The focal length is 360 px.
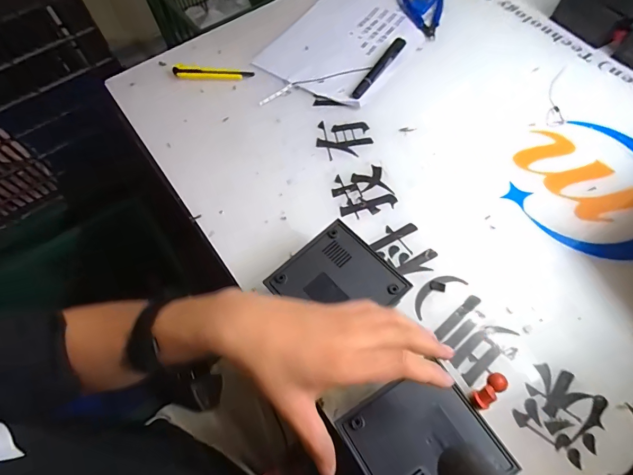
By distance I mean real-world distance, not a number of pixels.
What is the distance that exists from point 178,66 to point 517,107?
0.527 metres

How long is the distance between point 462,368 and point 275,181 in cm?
31.8

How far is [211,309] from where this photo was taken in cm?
28.5

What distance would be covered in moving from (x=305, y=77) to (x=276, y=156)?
0.162m

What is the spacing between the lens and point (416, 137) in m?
0.524

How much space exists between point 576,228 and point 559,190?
5.6 centimetres

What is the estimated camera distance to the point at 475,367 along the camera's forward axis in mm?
379

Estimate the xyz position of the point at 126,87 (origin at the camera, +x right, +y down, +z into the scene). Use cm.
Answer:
(-30.2, -23.8, 58.0)

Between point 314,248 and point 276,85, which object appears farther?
point 276,85

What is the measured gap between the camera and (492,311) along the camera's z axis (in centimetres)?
40.4

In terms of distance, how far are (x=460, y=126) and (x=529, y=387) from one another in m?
0.349

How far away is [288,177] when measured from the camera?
0.493 metres

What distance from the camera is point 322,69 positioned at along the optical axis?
585 mm

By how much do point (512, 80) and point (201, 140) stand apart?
49.0cm

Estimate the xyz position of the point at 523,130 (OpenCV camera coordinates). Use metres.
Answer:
(0.298, -0.153, 0.524)

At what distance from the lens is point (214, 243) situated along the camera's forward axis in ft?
1.500

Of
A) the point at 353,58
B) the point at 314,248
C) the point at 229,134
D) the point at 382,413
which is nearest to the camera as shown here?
the point at 382,413

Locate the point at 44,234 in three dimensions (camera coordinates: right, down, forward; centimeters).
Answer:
(-66.8, -0.7, 89.3)

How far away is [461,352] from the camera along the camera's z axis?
1.266 ft

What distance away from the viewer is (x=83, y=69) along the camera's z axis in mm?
684

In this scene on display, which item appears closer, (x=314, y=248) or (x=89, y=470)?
(x=89, y=470)

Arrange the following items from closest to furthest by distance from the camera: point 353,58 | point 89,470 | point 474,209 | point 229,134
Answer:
point 89,470 < point 474,209 < point 229,134 < point 353,58

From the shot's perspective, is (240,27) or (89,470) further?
(240,27)
